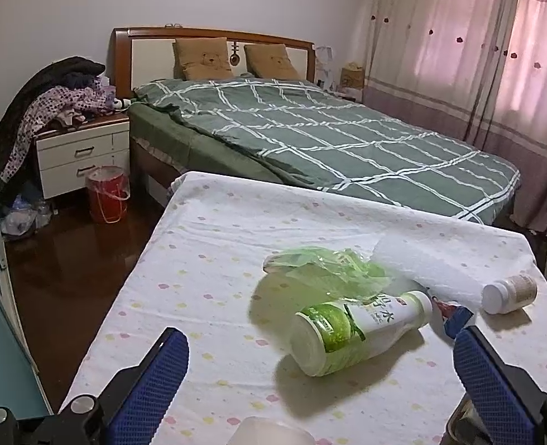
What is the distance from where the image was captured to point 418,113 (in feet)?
10.203

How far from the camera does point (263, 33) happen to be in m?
2.695

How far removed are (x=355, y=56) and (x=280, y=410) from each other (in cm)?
394.7

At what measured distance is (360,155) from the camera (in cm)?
149.9

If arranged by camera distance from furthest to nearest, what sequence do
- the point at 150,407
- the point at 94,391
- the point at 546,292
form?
the point at 546,292, the point at 94,391, the point at 150,407

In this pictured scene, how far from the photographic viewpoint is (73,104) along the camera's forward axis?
1594mm

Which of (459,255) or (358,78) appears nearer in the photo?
(459,255)

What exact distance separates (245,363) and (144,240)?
1.561 metres

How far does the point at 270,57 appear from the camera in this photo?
265.7cm

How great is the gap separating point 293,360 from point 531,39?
133.59 inches

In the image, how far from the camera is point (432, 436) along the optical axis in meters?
0.228

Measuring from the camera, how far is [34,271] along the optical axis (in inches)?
54.13

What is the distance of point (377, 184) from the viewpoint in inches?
46.61

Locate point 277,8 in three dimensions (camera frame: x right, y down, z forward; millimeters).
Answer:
(-19, -1912, 2644)

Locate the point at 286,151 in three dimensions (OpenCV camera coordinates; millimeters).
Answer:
(49, -283, 1359)

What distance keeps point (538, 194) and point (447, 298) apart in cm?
291.9

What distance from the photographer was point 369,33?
328.6 centimetres

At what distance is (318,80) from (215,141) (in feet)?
7.661

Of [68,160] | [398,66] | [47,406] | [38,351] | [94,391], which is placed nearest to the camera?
[94,391]

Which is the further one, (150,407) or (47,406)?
(47,406)

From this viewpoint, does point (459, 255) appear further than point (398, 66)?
No

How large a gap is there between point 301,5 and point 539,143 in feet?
8.313

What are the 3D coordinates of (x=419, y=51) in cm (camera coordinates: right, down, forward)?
(141.7, -176.4, 294.2)
